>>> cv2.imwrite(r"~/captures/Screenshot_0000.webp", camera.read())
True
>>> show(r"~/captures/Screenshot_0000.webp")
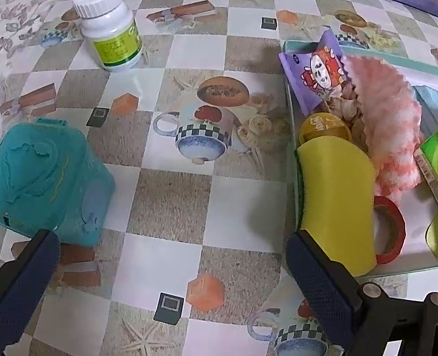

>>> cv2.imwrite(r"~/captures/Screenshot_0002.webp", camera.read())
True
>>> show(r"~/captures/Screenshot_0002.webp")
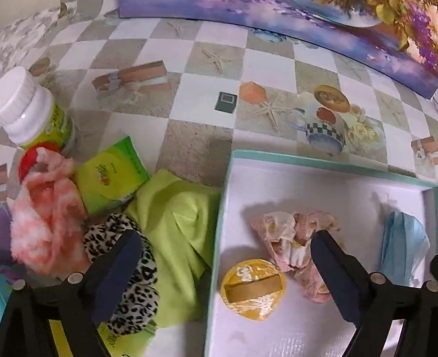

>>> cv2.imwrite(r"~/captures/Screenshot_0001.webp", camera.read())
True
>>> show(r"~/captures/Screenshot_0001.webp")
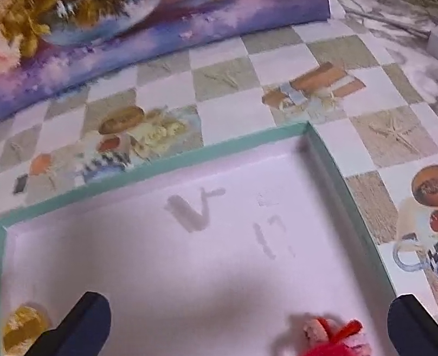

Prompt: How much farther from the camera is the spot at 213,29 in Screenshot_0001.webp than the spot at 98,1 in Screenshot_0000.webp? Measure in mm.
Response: 189 millimeters

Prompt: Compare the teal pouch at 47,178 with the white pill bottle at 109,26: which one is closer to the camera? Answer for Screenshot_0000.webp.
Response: The teal pouch

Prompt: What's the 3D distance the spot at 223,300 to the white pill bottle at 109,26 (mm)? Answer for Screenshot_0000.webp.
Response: 272 millimeters

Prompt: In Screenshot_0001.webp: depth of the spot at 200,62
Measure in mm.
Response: 371 millimeters

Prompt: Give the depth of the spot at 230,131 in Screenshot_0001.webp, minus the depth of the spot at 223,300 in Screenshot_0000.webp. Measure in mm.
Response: 93 millimeters

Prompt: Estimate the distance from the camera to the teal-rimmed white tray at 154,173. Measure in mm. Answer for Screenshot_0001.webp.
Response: 265 millimeters

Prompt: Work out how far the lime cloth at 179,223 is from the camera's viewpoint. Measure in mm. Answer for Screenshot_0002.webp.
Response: 170 millimeters

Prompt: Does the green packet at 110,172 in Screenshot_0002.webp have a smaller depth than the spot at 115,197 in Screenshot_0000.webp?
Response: Yes

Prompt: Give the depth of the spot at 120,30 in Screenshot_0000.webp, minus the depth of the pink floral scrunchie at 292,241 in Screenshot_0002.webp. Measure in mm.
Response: 79 millimeters

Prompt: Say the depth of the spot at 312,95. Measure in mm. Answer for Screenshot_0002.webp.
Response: 236 millimeters

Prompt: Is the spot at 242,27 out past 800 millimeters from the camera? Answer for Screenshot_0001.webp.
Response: No

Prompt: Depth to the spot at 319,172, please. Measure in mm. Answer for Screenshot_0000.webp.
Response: 179 millimeters

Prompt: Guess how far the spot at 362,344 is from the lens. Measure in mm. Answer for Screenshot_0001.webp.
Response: 159 millimeters

